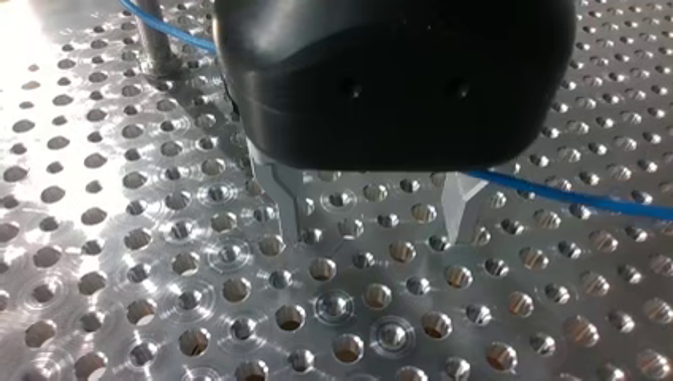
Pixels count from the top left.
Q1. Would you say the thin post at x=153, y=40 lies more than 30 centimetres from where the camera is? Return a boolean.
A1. False

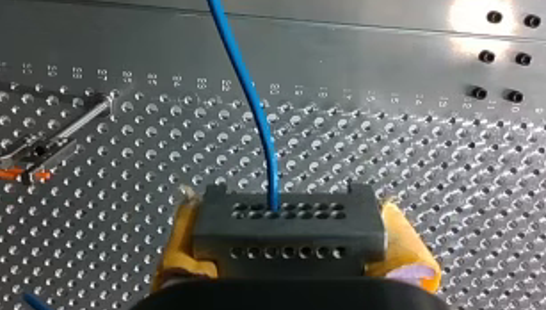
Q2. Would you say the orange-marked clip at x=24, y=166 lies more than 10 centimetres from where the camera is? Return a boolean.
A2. True

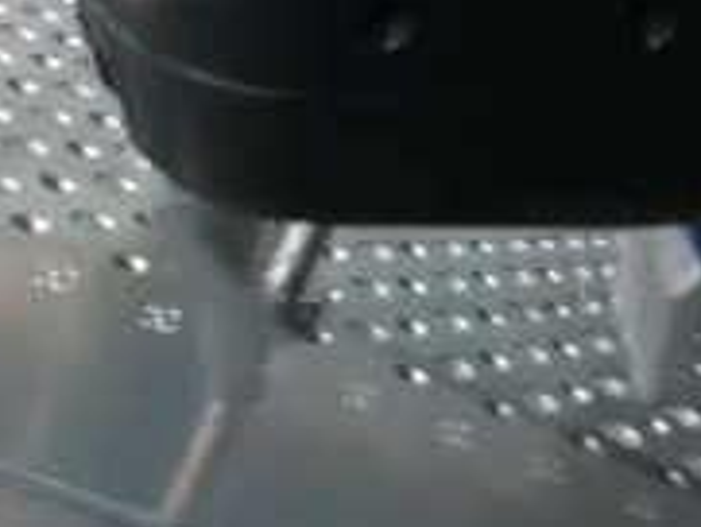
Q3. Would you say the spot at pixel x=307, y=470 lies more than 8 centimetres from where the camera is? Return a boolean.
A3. True

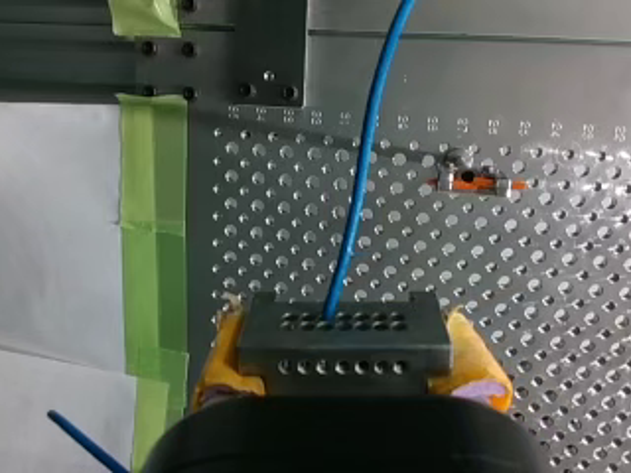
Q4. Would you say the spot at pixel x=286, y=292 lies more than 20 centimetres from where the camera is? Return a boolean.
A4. True

